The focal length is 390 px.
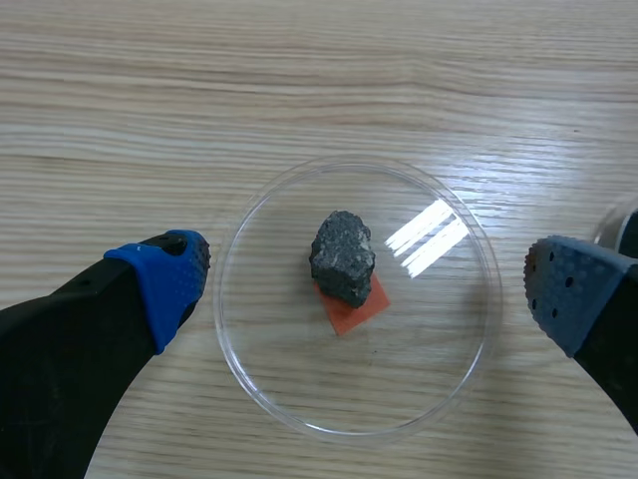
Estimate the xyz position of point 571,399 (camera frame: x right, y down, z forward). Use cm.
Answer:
(8.3, 5.1, 13.0)

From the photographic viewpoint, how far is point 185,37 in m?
0.16

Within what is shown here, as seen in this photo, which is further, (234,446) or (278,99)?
(278,99)

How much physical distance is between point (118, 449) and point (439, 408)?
0.10 meters

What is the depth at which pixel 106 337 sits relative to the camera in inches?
3.01

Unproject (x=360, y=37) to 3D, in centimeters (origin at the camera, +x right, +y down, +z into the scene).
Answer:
(1.6, -8.7, 16.2)

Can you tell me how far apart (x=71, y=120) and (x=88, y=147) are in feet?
0.05

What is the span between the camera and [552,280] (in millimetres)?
98

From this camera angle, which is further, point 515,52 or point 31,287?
point 515,52

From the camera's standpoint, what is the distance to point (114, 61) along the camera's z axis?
159mm

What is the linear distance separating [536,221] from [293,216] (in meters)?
0.09

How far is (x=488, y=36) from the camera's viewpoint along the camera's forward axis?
16.2 cm

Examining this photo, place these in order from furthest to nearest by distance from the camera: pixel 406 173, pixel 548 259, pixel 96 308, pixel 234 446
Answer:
pixel 406 173 > pixel 234 446 > pixel 548 259 > pixel 96 308

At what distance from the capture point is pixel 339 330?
13.4 centimetres

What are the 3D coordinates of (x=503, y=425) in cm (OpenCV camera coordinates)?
(6.0, 5.9, 12.8)

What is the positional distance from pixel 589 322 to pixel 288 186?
0.10 metres

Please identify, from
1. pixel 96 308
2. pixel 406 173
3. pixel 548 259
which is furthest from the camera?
pixel 406 173

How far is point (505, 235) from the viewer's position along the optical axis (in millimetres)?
143

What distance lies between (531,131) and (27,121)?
199 mm

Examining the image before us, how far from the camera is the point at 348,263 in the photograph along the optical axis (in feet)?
0.39

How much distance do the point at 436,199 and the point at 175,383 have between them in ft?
0.37

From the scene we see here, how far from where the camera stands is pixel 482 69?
0.16 m

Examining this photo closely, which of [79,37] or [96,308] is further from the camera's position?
[79,37]
